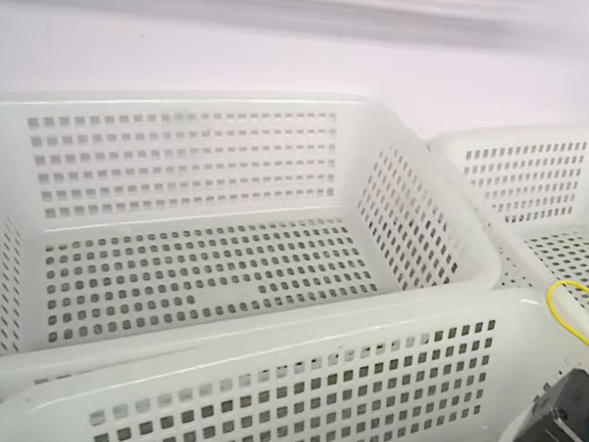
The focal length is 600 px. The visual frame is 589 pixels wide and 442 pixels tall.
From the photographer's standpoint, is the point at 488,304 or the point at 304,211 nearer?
the point at 488,304

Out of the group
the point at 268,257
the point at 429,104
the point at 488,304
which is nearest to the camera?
the point at 488,304

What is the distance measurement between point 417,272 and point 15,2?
0.351 m

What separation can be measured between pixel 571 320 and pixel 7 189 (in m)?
0.435

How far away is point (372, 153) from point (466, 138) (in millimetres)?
90

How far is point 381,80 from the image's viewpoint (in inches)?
22.80

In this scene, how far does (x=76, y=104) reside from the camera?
0.525 m

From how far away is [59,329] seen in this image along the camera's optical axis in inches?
18.64

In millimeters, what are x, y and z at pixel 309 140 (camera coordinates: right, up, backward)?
(20, 69, -584)

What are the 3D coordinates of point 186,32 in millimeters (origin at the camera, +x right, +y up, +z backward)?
(-79, 140, -533)

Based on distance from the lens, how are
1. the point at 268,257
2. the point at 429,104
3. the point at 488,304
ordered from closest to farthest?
the point at 488,304
the point at 268,257
the point at 429,104

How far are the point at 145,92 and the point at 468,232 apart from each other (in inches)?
11.39

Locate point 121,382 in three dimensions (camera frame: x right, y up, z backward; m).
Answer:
(-0.082, -0.077, -0.319)

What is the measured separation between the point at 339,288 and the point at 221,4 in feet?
0.773

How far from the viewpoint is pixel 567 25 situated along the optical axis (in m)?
0.574

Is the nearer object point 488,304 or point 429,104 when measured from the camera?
point 488,304

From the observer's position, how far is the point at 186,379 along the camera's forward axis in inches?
12.92

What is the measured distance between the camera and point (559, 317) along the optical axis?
0.373 metres

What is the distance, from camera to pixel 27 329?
0.463 m

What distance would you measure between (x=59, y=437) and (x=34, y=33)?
1.036ft

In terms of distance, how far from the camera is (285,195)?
23.60 inches

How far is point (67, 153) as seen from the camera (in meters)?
0.538
